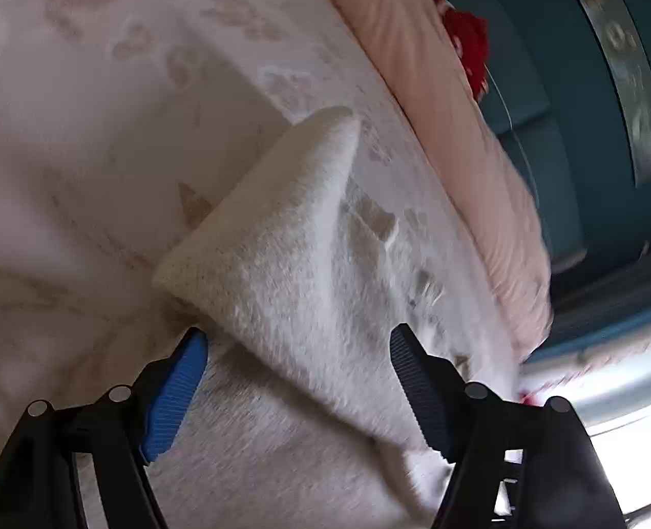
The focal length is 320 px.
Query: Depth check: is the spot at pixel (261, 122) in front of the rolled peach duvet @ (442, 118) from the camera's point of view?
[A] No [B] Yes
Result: [B]
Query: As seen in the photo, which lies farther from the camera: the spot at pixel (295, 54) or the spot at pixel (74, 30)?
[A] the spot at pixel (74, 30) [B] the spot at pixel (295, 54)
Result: [B]
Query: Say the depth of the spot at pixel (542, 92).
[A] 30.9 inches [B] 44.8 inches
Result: [B]
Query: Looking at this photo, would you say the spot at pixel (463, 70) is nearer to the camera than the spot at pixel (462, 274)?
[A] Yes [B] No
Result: [B]
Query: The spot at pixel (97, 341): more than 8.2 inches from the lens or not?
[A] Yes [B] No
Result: [B]
